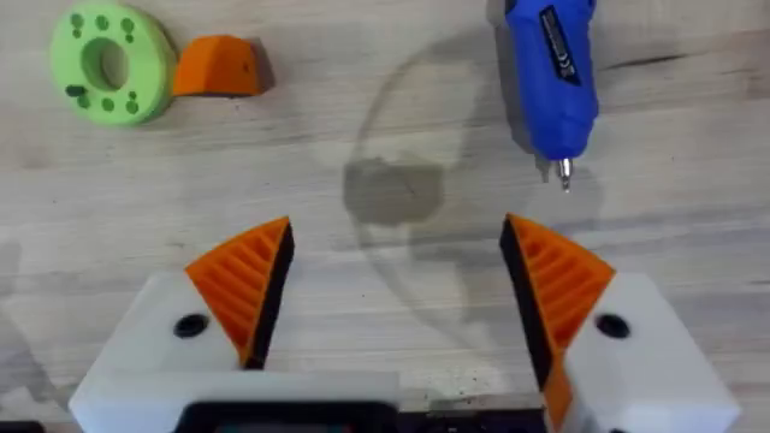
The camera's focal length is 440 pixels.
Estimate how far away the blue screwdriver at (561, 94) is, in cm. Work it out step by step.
True size ≈ 4.5 cm
Edges: (521, 96), (594, 94)
Apparent size = √((594 - 521)² + (96 - 94)²) = 73 px
Depth = focal length · true size / apparent size = 440 · 4.5 / 73 = 27.1 cm
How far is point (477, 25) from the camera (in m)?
0.311
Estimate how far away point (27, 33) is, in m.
0.342
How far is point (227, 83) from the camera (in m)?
0.279
